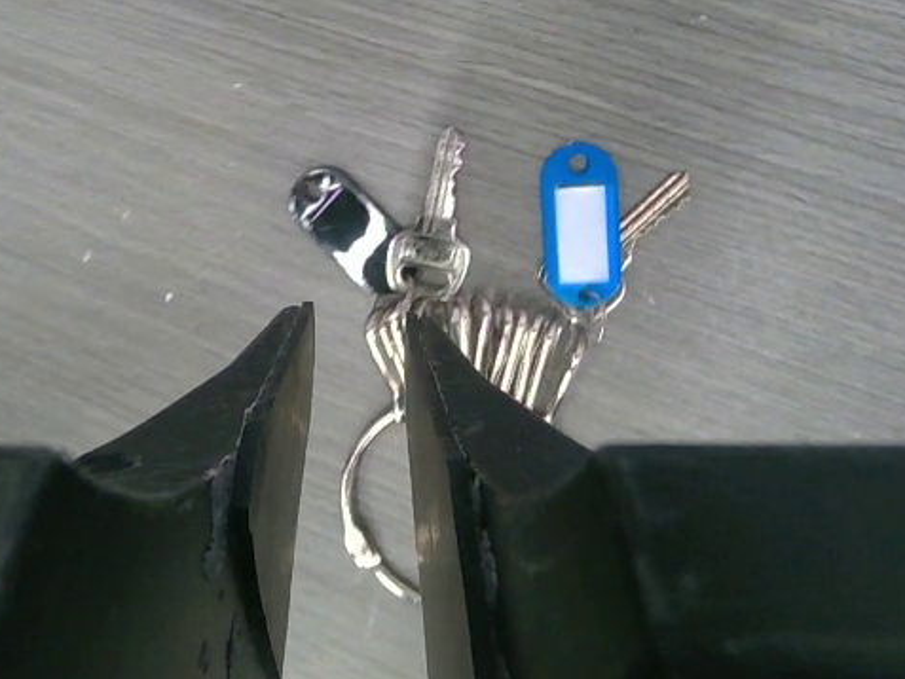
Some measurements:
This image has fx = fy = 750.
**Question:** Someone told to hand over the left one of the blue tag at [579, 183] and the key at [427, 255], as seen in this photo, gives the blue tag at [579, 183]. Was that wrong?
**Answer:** Yes.

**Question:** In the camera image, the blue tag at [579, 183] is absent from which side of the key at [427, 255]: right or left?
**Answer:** Left.

